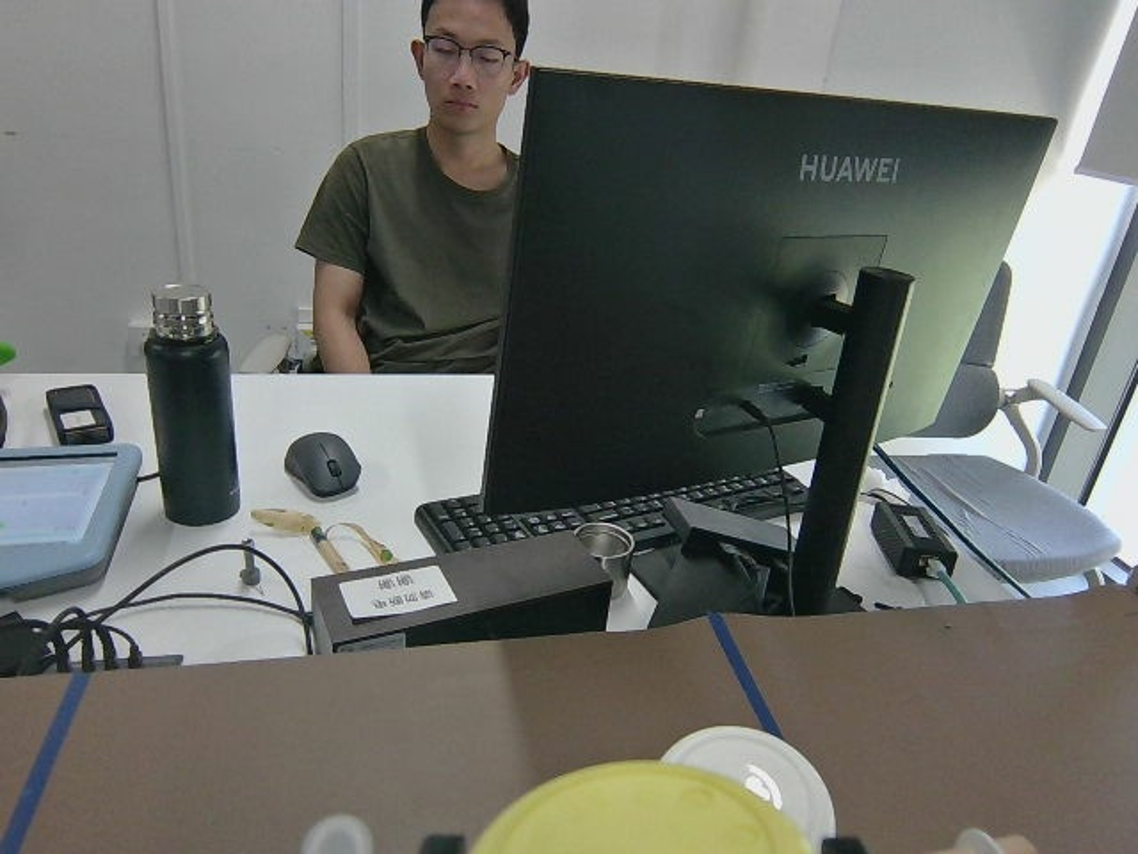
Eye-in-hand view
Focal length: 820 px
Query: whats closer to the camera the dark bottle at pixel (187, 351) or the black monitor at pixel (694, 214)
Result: the black monitor
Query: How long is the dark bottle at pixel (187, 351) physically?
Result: 9.1 in
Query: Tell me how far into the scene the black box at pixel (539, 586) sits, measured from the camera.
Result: 25.9 in
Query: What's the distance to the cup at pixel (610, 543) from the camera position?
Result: 30.4 in
